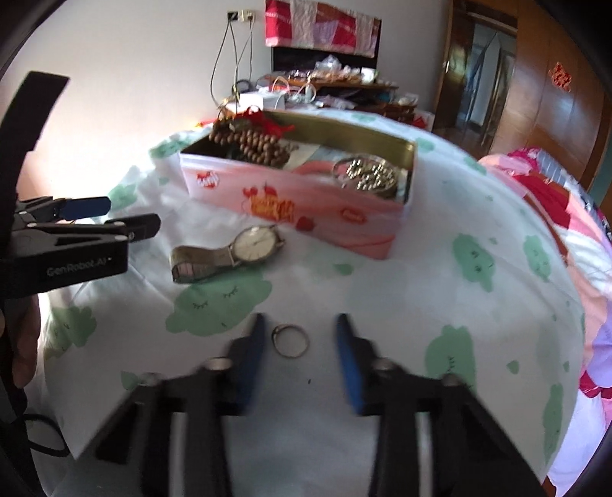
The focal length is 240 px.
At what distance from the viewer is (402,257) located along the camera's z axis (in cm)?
16.1

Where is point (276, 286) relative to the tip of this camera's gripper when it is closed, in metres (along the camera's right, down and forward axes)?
(-0.015, -0.020, 0.016)

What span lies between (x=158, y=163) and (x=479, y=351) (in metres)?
0.355

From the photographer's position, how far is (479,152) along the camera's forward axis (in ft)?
7.362

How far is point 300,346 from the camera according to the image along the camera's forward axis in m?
0.121

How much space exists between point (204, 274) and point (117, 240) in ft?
0.205

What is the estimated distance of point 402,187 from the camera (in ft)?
0.703

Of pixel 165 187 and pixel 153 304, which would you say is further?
pixel 165 187

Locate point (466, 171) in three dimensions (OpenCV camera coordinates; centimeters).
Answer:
(24.4, -12.9, 25.9)

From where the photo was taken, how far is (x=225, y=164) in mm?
160

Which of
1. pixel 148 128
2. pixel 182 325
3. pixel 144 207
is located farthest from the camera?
pixel 148 128

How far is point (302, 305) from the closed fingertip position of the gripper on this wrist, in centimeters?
1.3

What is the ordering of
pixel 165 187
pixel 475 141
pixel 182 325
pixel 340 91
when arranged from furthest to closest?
pixel 475 141 > pixel 340 91 > pixel 165 187 > pixel 182 325

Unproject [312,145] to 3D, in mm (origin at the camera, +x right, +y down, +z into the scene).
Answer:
(17, -147, 275)

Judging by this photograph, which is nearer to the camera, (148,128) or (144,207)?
(144,207)

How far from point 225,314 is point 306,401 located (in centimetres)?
6.8

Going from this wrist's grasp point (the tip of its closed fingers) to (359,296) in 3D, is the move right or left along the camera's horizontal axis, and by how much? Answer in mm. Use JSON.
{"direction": "right", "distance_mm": 36}

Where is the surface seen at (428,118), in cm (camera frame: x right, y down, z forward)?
(148.4, -162.1, 200.2)

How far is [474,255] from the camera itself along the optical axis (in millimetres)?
161

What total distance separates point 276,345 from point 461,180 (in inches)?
11.82

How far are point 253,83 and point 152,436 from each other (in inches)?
64.41

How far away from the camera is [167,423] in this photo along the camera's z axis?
0.176 ft

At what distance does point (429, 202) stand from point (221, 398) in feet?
0.788

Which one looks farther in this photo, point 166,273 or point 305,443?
point 166,273

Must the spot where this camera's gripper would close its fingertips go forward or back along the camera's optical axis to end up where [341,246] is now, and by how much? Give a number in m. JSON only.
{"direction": "forward", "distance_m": 0.036}

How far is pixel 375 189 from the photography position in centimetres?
19.0

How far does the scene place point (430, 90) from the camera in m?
1.909
